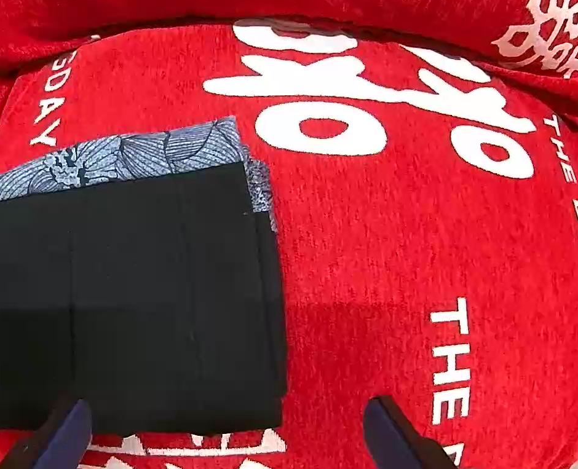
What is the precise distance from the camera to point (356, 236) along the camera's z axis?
0.925 ft

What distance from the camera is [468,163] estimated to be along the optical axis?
323 mm

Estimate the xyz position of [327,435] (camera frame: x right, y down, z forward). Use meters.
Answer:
(0.031, 0.139, 0.239)

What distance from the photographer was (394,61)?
359 mm

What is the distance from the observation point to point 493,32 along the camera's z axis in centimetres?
34.4

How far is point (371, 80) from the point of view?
1.123 feet

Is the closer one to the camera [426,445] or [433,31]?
[426,445]

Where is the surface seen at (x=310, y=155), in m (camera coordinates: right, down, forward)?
(0.018, -0.064, 0.300)

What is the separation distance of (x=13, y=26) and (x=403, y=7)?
399 mm

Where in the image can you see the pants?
[106, 303]

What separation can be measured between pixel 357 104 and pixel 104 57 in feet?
0.833

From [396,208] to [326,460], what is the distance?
0.198 meters

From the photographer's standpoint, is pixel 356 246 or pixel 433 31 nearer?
pixel 356 246

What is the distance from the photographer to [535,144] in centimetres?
36.8

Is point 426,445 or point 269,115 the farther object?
point 269,115

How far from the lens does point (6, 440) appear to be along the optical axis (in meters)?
0.206

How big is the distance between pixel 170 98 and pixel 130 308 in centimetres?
20.0

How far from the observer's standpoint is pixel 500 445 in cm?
25.7
